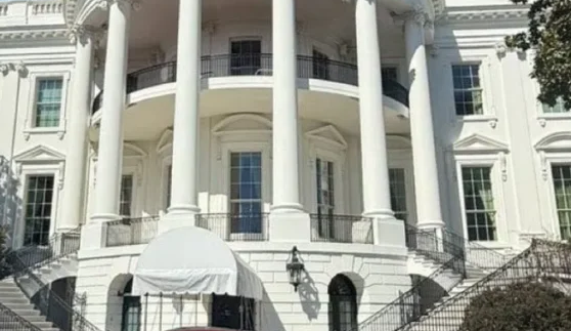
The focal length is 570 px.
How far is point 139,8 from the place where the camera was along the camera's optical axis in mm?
20285

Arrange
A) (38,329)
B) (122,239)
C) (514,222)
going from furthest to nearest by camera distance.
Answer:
(514,222) > (122,239) > (38,329)

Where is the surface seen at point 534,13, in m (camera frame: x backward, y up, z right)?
(-15.31, 3.88, 6.36)

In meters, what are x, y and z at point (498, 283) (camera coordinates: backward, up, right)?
(-15.67, -3.16, 5.69)

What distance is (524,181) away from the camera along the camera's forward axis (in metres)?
21.7

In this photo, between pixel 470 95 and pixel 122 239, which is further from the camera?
pixel 470 95

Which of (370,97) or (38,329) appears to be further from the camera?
(370,97)

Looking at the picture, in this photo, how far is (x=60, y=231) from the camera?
1873 centimetres

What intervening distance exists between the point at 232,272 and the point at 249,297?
1.26 meters

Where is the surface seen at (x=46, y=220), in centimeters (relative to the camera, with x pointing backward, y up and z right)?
(-2159, -214, -927)

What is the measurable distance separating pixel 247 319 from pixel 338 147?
7819 mm

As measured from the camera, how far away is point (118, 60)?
18471mm

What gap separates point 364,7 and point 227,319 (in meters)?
10.6

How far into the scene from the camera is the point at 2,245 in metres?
18.9

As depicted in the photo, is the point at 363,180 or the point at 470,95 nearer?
the point at 363,180

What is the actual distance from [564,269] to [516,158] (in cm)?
710

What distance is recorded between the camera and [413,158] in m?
19.8

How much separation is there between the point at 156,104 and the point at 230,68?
317cm

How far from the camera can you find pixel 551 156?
22.0m

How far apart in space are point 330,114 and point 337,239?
4690 mm

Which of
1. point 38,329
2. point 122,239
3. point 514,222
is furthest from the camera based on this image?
point 514,222

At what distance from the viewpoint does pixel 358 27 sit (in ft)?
61.2

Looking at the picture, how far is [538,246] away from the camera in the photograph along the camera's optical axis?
16.7 m
